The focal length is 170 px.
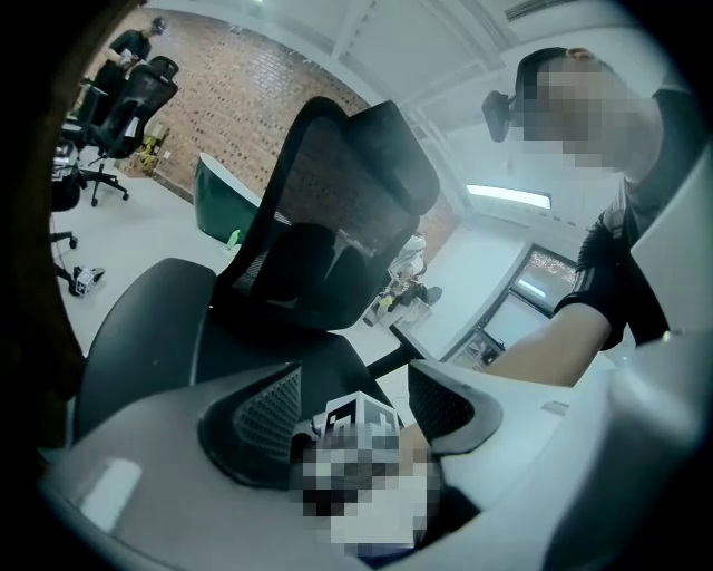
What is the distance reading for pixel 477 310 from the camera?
2.162m

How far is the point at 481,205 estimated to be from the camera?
8.169 ft

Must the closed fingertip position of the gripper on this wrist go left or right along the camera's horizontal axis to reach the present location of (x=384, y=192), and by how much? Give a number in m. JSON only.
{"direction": "right", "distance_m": 0.074}

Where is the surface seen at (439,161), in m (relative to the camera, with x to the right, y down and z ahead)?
(1.351, -2.002, 2.246)

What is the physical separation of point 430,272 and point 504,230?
1529 mm

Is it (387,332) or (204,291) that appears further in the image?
(387,332)

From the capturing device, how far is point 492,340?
80.46 inches

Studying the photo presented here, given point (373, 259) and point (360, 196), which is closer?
point (360, 196)

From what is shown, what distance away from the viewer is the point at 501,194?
159.7 cm

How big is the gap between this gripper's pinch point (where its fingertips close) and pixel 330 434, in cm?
12.8

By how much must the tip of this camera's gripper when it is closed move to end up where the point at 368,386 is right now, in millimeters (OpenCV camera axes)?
(26, 261, 353)

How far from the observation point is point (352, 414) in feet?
0.502

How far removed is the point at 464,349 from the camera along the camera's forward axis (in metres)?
2.340

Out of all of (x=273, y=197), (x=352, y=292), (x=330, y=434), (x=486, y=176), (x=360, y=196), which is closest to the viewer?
(x=330, y=434)

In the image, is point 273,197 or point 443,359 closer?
point 273,197

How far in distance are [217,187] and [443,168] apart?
3.154 metres

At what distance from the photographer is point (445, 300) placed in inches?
103.64

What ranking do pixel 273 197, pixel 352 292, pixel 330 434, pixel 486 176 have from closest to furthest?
pixel 330 434
pixel 273 197
pixel 352 292
pixel 486 176

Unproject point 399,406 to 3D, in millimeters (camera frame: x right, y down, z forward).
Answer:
(381, 1114, 1295)

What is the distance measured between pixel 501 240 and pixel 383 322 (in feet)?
7.967

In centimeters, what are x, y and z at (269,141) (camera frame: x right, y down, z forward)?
(-108.5, -175.3, 156.8)

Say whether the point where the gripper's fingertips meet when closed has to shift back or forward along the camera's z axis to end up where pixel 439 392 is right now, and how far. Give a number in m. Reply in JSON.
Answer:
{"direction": "back", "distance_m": 0.050}

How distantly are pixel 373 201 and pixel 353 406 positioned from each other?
1.564 ft

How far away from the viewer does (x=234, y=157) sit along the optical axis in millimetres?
1520

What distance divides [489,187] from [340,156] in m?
2.403

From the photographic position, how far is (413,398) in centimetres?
8.1

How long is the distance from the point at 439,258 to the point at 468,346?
5.556ft
